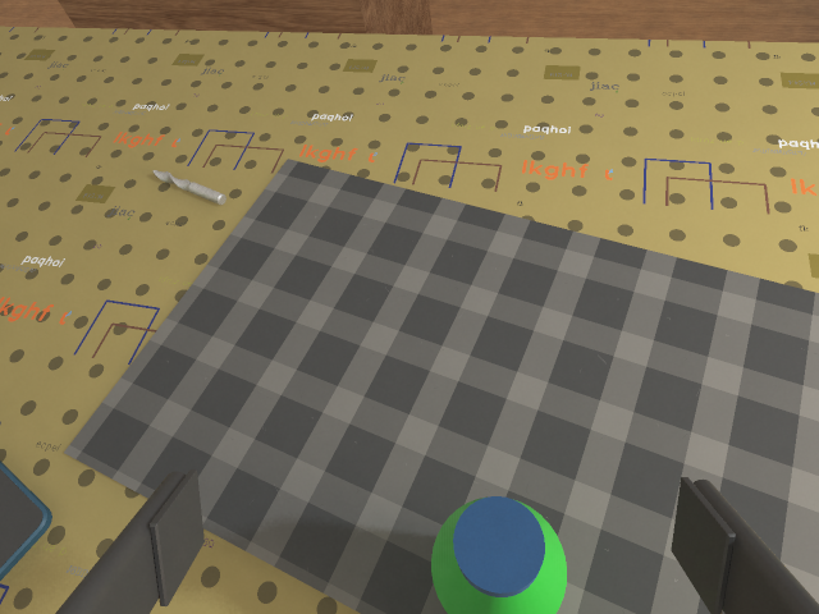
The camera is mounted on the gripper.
Prompt: How far laterally do the gripper fingers have to travel to be aligned with pixel <590, 551> (cm)? Reply in plain English.
Response: Relative to the jaws, the side-to-side position of pixel <590, 551> is 9.4 cm to the right.

Prompt: How much should the hand move in the plane perpendicular to the gripper's axis to point right at the bottle (cm)? Reply in plain English.
Response: Relative to where the gripper currently aims, the bottle lies 2.2 cm to the right and 5.9 cm down.

Prompt: Need to know: does aligning with pixel <187, 587> require a leftward move of the jaws? Answer yes or no.
Response: yes

Prompt: What's the along-axis gap between the gripper tips and the bottle (cm)? Reply in plain English.
Response: The forward distance from the fingertips along the approach axis to the bottle is 5.9 cm.

Prompt: Could you work out how far sideways the hand must move to line up with pixel <328, 434> (cm)? Reply in plain English.
Response: With respect to the gripper tips, the lateral displacement of pixel <328, 434> is 6.7 cm to the left.

Prompt: How much should the hand move up or down, in its own frame, to line up with pixel <187, 587> (cm)? Reply in plain English.
Response: The TCP, moving up or down in the tool frame to center on pixel <187, 587>, needs to go 18.6 cm down.

